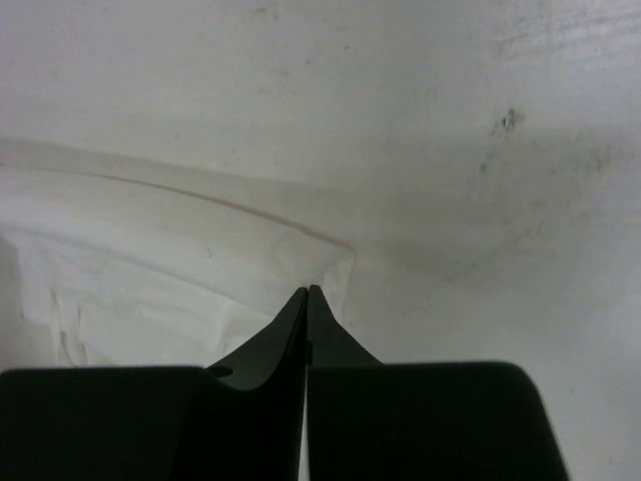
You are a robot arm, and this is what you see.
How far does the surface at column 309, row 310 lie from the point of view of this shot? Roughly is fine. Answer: 12 cm
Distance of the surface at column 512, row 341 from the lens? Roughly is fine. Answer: 16 cm
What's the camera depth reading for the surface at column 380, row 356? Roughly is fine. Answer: 20 cm
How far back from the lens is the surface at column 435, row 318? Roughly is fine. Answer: 18 cm
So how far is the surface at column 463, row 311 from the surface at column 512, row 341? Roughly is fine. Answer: 2 cm
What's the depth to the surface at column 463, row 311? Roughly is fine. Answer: 17 cm
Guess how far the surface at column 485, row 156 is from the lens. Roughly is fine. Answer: 15 cm
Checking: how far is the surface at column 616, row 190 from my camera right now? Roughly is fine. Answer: 13 cm
